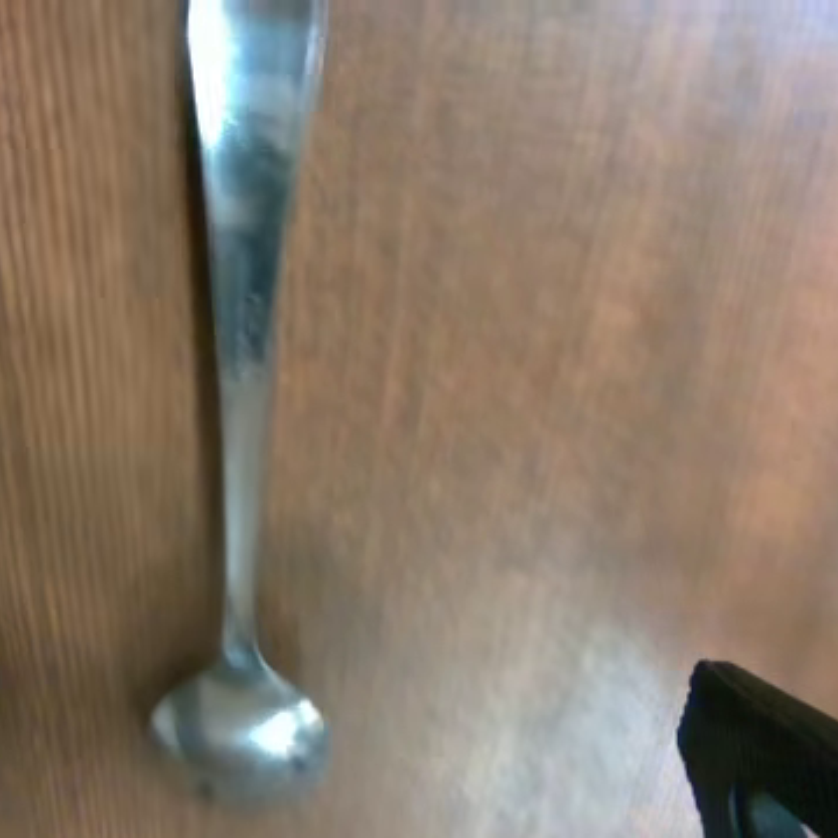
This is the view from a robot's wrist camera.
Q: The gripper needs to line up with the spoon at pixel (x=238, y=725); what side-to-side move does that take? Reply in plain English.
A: Roughly 0.8 inches left.
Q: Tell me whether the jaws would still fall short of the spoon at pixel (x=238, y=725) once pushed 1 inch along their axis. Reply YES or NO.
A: YES.
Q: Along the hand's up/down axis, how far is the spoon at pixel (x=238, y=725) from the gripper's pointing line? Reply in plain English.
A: 2.8 inches down in the tool frame.
